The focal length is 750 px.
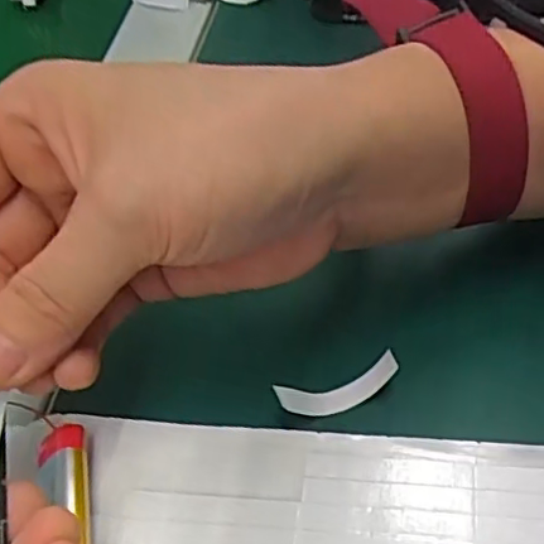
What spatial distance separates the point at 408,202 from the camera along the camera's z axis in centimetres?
21.5

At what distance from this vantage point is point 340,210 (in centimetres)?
20.8

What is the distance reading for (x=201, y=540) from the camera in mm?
200

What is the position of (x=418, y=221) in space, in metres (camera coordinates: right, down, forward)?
(0.043, -0.014, 0.221)

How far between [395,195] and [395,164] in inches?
0.41

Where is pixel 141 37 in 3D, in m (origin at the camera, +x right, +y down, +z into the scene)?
(-0.065, -0.119, 0.426)

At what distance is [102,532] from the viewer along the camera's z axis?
0.674 feet

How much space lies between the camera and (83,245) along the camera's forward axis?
17.9 cm

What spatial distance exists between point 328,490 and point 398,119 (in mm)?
102

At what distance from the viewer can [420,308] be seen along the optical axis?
254 millimetres

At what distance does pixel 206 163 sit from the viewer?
17.8 cm

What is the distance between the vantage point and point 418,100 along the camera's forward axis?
0.661 feet

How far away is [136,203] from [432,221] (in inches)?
3.53

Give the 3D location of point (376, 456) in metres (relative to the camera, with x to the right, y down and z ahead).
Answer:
(0.030, 0.054, 0.212)

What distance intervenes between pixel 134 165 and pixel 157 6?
9.87 inches

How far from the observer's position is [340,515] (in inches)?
7.88

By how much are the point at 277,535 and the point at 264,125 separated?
10.6cm

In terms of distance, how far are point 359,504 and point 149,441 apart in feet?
0.21
